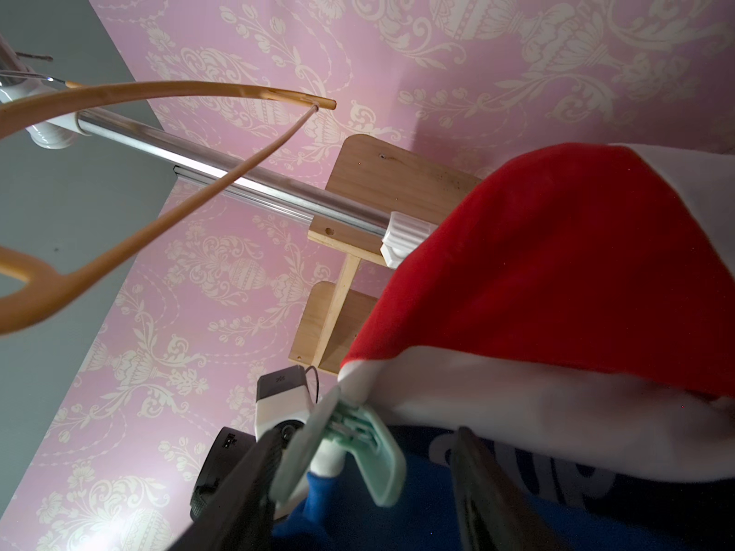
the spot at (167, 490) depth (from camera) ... 67.3 cm.
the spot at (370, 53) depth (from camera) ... 43.0 cm.
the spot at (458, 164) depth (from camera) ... 57.8 cm.
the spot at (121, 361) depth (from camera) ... 71.5 cm.
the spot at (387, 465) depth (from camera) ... 10.2 cm.
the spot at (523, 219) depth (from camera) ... 13.7 cm.
